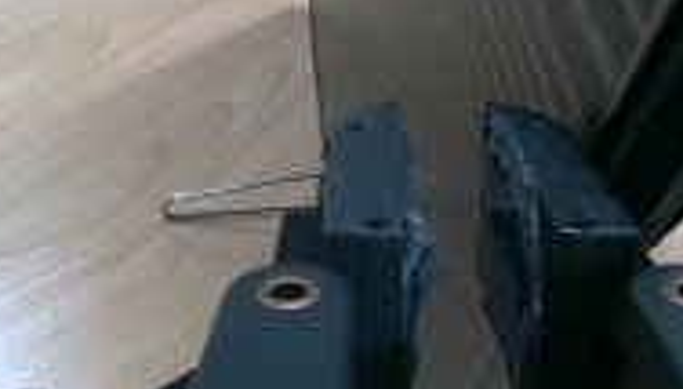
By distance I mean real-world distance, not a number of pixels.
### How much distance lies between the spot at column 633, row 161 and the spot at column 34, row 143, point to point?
27.7 centimetres.

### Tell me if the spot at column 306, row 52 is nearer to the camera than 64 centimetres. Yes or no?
Yes.

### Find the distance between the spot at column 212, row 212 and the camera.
33.2 centimetres.

